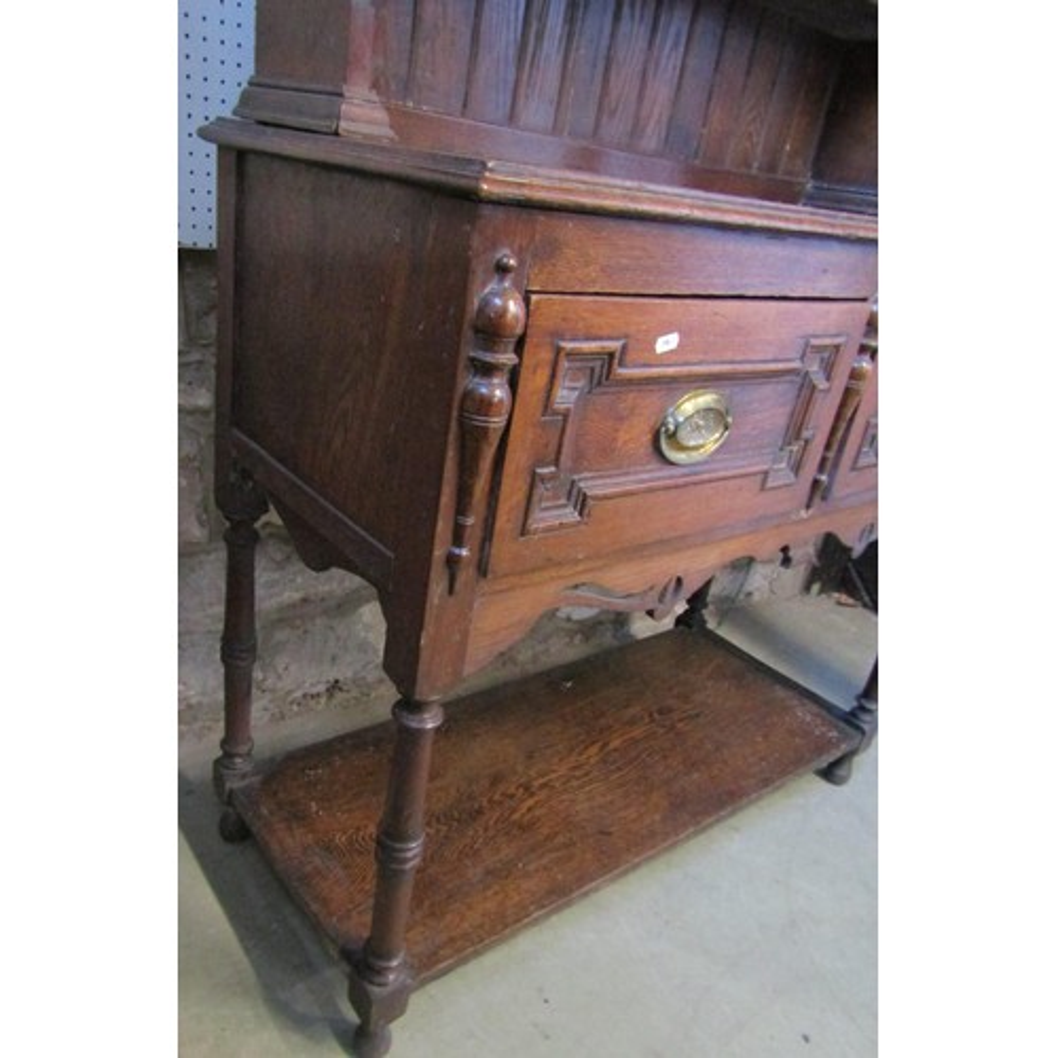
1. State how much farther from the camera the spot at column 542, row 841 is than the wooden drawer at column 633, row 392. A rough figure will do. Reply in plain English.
The spot at column 542, row 841 sits deeper in the scene than the wooden drawer at column 633, row 392, by 0.5 m.
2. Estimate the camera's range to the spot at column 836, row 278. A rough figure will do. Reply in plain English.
The spot at column 836, row 278 is at a depth of 1.4 m.
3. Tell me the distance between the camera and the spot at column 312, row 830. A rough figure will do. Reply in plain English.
The distance from the camera to the spot at column 312, row 830 is 1.7 m.
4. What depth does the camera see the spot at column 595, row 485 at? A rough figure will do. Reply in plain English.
The range from the camera to the spot at column 595, row 485 is 1.3 m.
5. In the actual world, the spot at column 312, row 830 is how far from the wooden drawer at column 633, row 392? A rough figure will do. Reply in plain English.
Straight-line distance, the spot at column 312, row 830 to the wooden drawer at column 633, row 392: 0.8 m.
